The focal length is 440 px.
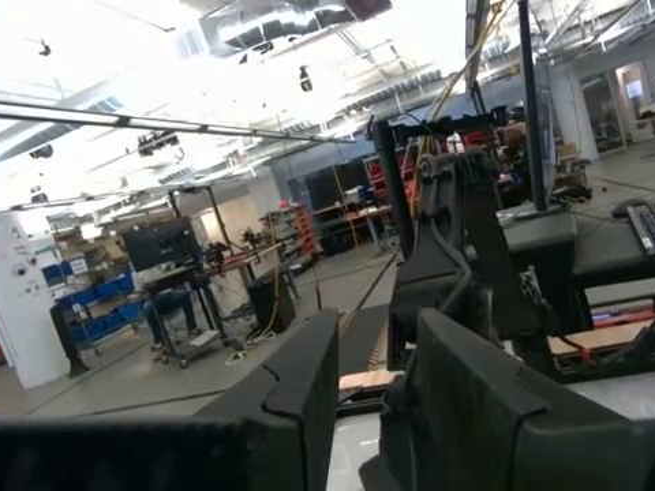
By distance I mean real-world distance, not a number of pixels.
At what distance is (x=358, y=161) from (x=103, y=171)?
3021 mm

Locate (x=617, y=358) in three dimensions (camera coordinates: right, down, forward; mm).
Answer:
(445, 173, 660)

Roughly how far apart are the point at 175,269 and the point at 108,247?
149.3 centimetres

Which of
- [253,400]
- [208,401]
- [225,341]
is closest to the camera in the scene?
[253,400]

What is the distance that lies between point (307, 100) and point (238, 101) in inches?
31.98

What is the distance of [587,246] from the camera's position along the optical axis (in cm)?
108.2

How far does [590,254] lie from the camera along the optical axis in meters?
1.028

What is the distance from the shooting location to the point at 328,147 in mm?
5438

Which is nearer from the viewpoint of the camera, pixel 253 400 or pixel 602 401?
pixel 253 400

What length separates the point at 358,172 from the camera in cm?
546.5

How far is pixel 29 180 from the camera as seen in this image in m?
4.835

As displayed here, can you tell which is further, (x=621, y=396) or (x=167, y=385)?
(x=167, y=385)

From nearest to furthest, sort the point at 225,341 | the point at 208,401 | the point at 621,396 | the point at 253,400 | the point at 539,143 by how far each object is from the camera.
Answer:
the point at 253,400 < the point at 621,396 < the point at 539,143 < the point at 208,401 < the point at 225,341

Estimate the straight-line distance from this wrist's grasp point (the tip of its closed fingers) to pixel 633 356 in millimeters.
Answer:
721

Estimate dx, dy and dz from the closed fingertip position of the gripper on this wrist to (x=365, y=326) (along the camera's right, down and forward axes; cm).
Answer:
(28.8, 62.5, 339.7)

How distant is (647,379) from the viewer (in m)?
0.626

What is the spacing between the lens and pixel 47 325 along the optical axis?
15.804 ft

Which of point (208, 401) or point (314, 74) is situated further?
point (314, 74)

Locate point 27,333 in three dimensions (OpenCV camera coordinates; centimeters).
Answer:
(-313.7, 92.3, 466.2)

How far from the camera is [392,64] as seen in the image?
502.8 centimetres

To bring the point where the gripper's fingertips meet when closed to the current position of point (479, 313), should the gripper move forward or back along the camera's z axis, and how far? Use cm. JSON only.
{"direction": "forward", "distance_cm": 25.8}

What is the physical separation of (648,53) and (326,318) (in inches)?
237.46

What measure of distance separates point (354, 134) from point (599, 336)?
484.9cm

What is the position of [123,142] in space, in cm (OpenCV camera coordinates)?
(-236.4, -119.6, 517.8)

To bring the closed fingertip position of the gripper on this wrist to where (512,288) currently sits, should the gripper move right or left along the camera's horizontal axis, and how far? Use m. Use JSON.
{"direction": "right", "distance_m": 0.254}

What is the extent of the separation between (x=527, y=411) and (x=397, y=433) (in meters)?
0.282

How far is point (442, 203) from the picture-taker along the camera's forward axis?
18.78 inches
